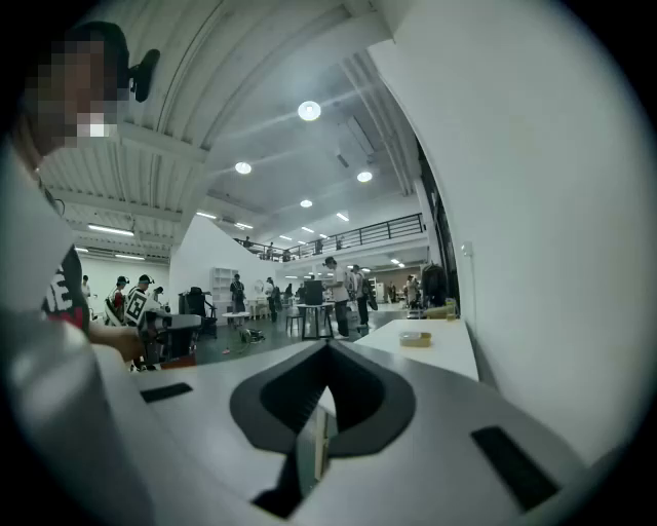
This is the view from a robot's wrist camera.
(1) Depth of the surface at <408, 229> from the viewer?
Solution: 5.39 m.
(2) Say how much deeper the surface at <312, 285> sits than the surface at <450, 216>.
Solution: 1.81 m.
(3) From where this photo was taken, how far away is the surface at <268, 234>?
Solution: 7.09 m.
(4) What's the z-distance of the surface at <438, 220> from the camera?
Solution: 3.13 m.
(5) the surface at <295, 228> further than 5 m from cam
Reply YES or NO.
Solution: YES.
(6) Find the distance between the surface at <338, 134> and the camera.
Solution: 3.51 m.
